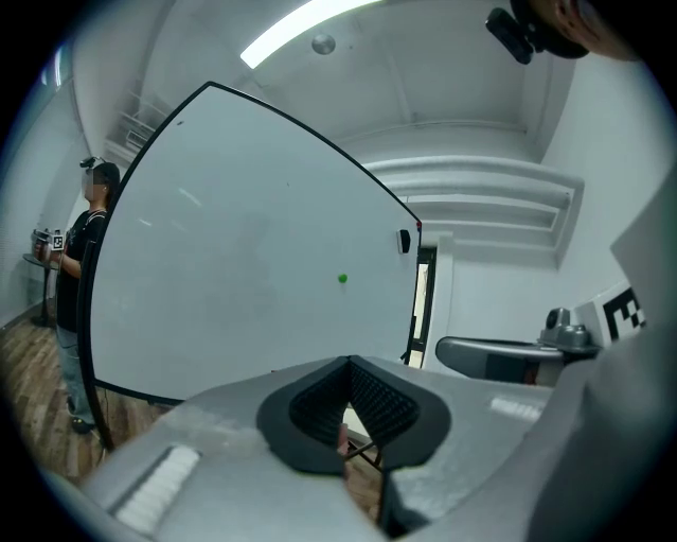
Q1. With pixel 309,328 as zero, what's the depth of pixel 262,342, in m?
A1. -0.084 m

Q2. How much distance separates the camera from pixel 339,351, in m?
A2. 0.515 m

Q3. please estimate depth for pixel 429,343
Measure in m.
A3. 0.994 m

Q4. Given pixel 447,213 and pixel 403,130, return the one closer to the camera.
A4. pixel 447,213

